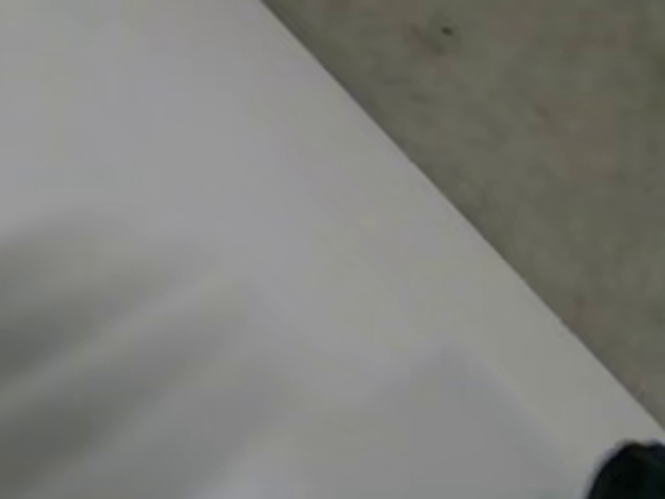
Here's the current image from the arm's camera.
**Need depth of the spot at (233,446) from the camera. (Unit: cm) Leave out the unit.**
32

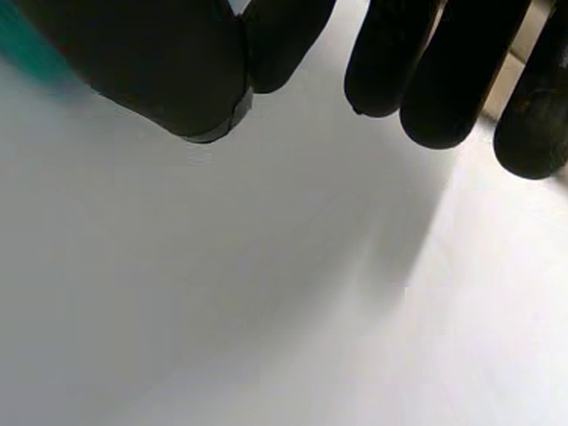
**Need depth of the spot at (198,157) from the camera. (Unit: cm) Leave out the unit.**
15

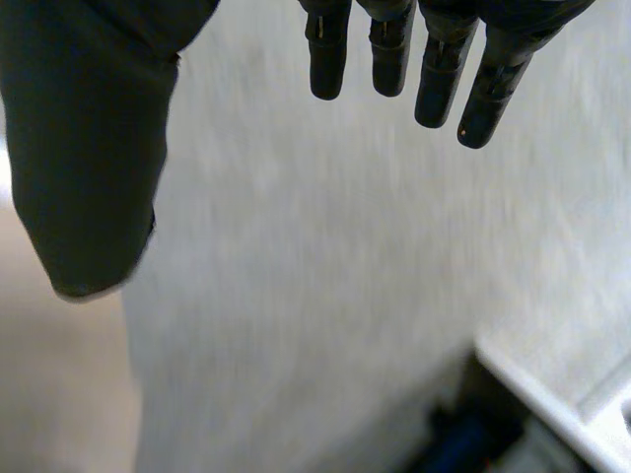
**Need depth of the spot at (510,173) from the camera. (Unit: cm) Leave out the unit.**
82

